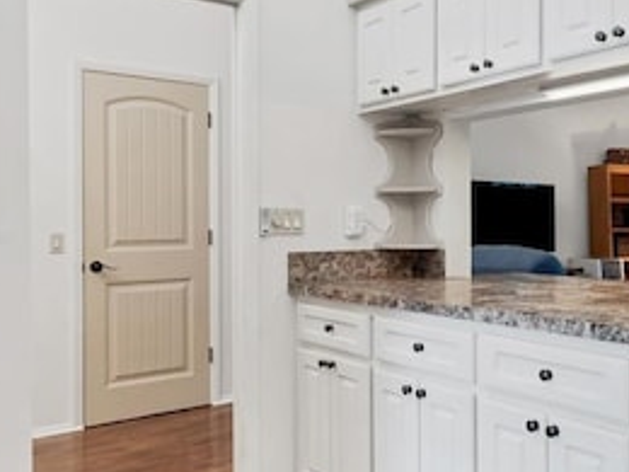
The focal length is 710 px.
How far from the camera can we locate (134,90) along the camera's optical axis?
4.70 meters

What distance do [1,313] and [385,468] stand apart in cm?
130

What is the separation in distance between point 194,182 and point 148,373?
1239 millimetres

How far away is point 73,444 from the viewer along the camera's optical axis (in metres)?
4.26

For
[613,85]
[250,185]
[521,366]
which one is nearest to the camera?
[521,366]

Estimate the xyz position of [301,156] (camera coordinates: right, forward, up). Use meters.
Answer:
(-0.03, 3.14, 0.34)

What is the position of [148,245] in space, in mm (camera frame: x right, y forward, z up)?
(-982, 4784, -60)

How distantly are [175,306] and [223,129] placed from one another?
1190mm

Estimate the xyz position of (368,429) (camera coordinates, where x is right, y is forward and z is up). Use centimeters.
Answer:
(21, 258, -70)

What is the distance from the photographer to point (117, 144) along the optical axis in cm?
468

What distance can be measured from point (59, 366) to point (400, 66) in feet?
9.08

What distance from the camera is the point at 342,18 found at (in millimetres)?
3250

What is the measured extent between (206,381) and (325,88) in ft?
8.18

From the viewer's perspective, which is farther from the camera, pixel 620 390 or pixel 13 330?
pixel 13 330

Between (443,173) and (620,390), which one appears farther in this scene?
(443,173)

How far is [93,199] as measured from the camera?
15.1 feet

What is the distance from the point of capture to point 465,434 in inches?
82.5

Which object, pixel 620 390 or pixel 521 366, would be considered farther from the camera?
pixel 521 366

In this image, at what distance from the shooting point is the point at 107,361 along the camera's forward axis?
15.2ft

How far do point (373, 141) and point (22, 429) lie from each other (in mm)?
1926

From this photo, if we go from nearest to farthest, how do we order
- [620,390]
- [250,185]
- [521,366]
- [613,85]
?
[620,390] → [521,366] → [613,85] → [250,185]

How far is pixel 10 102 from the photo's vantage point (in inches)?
75.6

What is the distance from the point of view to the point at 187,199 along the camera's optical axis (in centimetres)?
487
